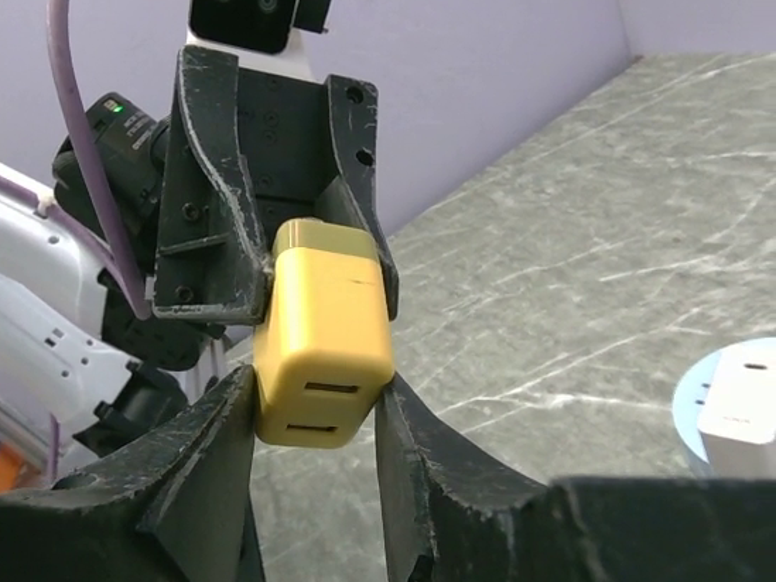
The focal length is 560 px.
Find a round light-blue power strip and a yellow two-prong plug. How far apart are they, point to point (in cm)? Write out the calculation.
Round light-blue power strip: pixel (689, 396), depth ≈ 32.4 cm
Yellow two-prong plug: pixel (325, 367), depth ≈ 12.2 cm
Difference across the image ≈ 21.3 cm
Depth difference = 32.4 - 12.2 = 20.2 cm
Straight-line distance = √(difference across the image² + depth difference²) = √(21.3² + 20.2²) = 29.4 cm
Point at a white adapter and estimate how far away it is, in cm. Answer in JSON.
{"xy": [737, 421], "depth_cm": 24.2}
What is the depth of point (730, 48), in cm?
63.8
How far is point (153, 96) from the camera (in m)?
0.65
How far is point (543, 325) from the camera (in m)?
0.47
